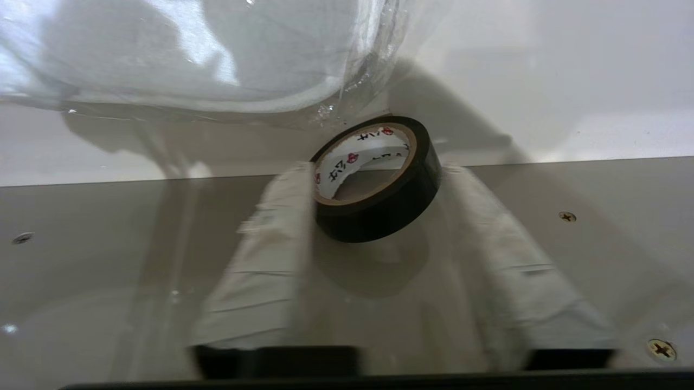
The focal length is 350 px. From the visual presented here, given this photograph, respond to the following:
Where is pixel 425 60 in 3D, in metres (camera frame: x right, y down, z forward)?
(0.040, -0.070, 0.179)

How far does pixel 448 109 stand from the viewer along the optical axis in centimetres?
19.5

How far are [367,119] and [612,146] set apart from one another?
14.8cm

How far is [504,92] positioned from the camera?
18.8 cm

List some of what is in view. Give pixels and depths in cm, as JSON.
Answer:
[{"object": "black tape roll", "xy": [374, 175], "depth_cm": 20.9}]

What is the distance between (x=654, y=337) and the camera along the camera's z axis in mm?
124

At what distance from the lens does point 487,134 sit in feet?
0.671

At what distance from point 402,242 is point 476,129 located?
0.270ft

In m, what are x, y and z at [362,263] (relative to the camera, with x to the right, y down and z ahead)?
(0.007, 0.032, 0.168)

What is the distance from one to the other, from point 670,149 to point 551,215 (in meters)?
0.100

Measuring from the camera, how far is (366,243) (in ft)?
0.583

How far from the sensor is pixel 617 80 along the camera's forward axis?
0.183 m

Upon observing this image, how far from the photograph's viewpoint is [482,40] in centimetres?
17.2

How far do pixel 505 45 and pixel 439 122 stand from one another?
0.050 meters

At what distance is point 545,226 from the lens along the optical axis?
0.174 m
